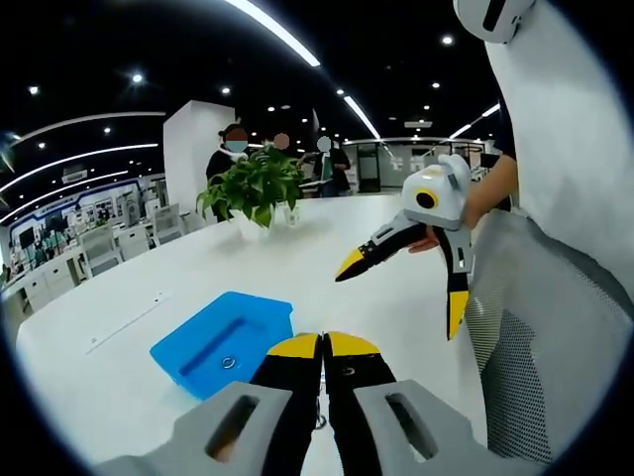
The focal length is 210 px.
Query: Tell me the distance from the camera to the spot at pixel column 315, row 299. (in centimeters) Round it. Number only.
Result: 36
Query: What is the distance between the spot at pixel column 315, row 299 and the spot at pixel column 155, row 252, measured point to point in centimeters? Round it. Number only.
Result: 86
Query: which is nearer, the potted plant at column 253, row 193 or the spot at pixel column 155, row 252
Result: potted plant at column 253, row 193
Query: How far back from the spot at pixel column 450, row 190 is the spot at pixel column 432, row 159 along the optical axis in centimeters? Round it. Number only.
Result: 458
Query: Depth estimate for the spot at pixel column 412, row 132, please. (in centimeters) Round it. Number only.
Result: 477
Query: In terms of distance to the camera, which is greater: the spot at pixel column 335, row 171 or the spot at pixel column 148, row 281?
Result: spot at pixel column 335, row 171
